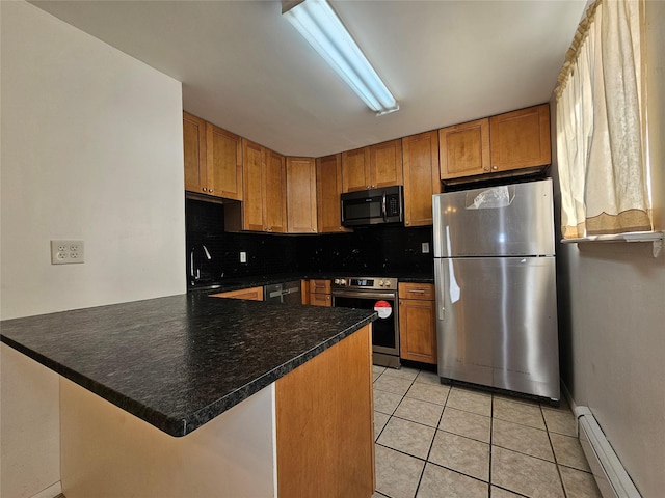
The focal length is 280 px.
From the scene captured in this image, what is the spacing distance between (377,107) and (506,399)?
2.44m

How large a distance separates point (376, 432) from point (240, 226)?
209 centimetres

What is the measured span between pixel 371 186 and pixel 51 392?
2874 millimetres

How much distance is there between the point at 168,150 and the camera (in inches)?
70.7

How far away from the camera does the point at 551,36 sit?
1.52 metres

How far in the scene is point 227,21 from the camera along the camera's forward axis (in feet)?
4.50

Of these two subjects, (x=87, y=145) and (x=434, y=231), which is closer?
(x=87, y=145)

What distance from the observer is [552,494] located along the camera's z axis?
50.5 inches

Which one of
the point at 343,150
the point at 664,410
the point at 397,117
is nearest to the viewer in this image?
the point at 664,410

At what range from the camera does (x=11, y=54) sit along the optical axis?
1.22 meters

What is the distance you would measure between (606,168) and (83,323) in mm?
2168

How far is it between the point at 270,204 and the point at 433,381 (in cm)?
238

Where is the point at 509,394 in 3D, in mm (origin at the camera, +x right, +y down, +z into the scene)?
(1352, 1114, 2133)

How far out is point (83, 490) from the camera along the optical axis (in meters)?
1.18

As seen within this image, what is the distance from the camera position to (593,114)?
3.77ft

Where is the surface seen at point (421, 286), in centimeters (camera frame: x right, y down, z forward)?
(82, 35, 260)

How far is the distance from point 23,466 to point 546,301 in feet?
9.97

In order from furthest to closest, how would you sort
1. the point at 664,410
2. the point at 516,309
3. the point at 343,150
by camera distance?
the point at 343,150, the point at 516,309, the point at 664,410

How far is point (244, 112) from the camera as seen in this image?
89.5 inches

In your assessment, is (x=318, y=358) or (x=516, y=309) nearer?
(x=318, y=358)

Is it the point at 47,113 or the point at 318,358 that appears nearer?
the point at 318,358

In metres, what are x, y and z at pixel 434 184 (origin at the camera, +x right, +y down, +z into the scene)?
(1.02, -0.65, 2.78)

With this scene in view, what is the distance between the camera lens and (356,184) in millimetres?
3205
